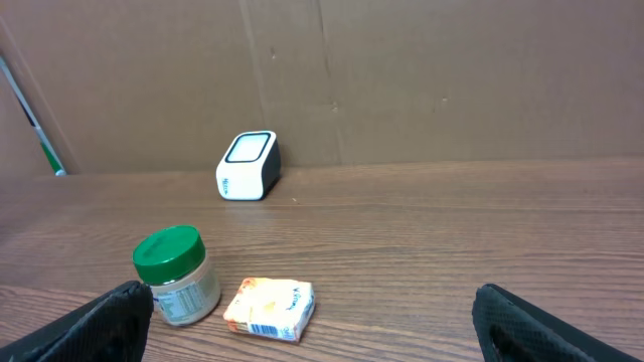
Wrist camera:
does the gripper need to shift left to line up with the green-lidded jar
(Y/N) Y
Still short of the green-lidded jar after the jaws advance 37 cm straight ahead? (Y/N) N
